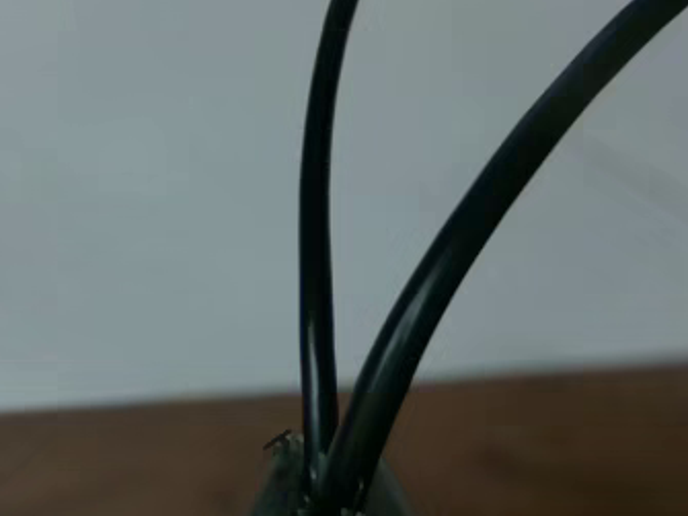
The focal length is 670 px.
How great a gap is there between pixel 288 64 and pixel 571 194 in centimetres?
18.0

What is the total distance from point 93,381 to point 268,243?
0.603 feet

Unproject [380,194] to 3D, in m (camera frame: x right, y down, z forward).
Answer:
(0.022, -0.038, 0.400)

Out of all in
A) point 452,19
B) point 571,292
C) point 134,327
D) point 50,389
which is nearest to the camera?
point 452,19

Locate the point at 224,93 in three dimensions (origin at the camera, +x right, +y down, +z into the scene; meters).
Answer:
(-0.067, -0.092, 0.370)

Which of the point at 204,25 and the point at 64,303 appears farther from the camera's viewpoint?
the point at 64,303

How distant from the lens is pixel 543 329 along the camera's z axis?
44.7 centimetres

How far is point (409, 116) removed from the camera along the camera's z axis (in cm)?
37.4

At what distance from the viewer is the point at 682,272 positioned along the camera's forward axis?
1.376 feet

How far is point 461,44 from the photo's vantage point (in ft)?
1.160

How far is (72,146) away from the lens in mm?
390

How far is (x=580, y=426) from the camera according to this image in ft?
1.374

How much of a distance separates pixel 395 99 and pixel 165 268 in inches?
7.24

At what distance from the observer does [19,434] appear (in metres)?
0.486

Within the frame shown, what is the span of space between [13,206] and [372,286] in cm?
23.4

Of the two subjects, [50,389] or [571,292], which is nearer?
[571,292]

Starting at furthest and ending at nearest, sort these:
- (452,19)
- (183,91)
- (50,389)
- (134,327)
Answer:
(50,389)
(134,327)
(183,91)
(452,19)

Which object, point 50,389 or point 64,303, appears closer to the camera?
point 64,303

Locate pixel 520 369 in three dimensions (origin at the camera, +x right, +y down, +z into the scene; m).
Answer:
(0.121, 0.077, 0.464)

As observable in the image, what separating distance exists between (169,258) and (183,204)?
41 mm

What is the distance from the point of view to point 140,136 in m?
0.385

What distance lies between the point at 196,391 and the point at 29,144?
0.208 m

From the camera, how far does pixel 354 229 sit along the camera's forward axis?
0.412 meters
